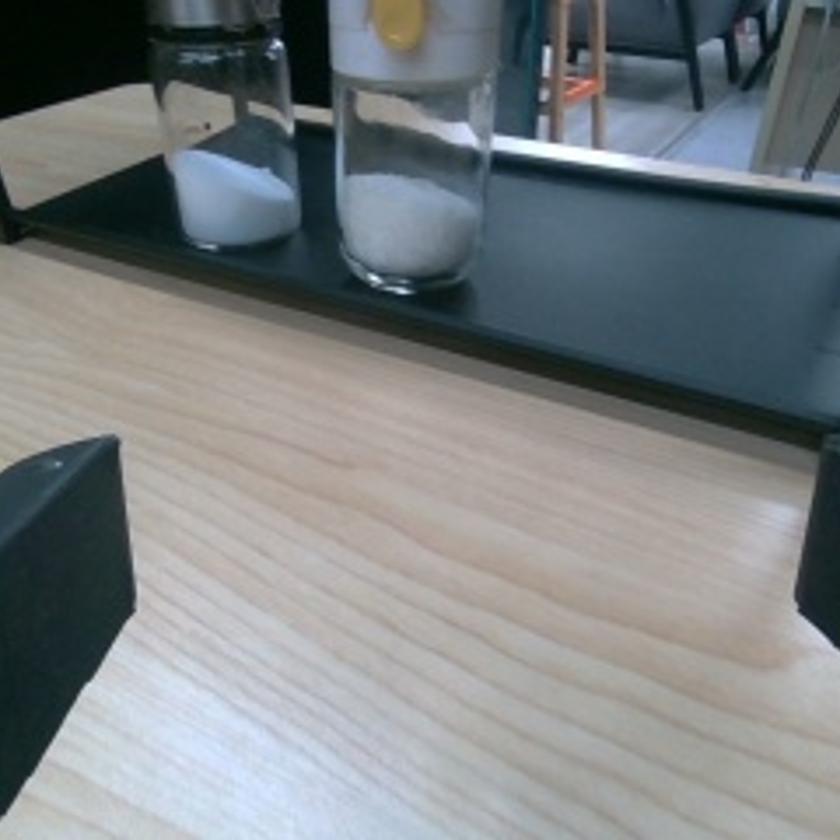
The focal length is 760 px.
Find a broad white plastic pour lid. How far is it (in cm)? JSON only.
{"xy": [456, 50], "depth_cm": 24.7}
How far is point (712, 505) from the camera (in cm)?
21.9
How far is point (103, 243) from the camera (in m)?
0.348
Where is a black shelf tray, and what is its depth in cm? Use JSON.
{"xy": [663, 288], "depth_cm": 30.5}
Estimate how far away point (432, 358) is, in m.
0.288
